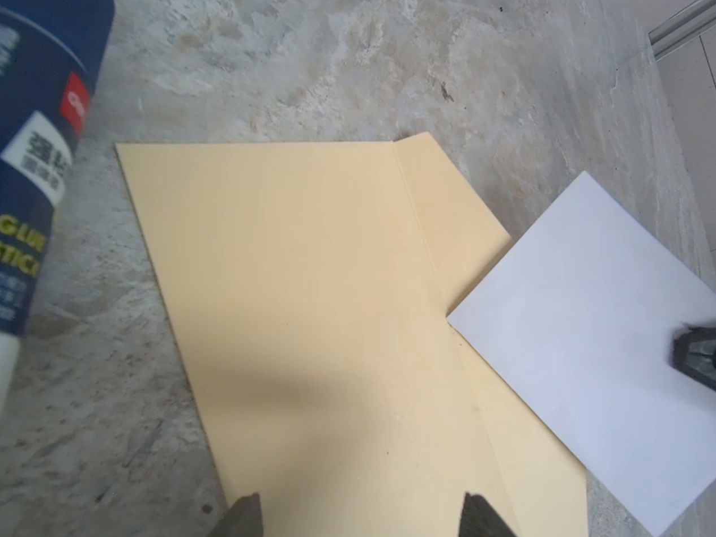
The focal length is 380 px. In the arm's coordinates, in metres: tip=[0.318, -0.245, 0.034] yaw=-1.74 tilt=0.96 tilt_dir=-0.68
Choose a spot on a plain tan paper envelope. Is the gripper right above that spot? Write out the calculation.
Plain tan paper envelope: at (321, 248)
Spot straight below the gripper: (308, 503)
Gap right in the image ≈ 0.000 m
Gap up in the image ≈ 0.077 m
Image right, in the arm's axes = (cos(yaw), sin(yaw)) = (cos(-1.74), sin(-1.74)) = (-0.168, -0.986)
Image up, in the arm's axes = (-sin(yaw), cos(yaw)) = (0.986, -0.168)
Move = gap right × image right + gap up × image up = 0.000 × (-0.168, -0.986) + 0.077 × (0.986, -0.168) = (0.076, -0.013) m
Goal = tip + move = (0.318, -0.245) + (0.076, -0.013) = (0.394, -0.258) m
Length of the move = √(0.076² + (-0.013)²) = 0.077 m
Lined up (within 0.02 m)? 0.077 ≥ 0.02, so no
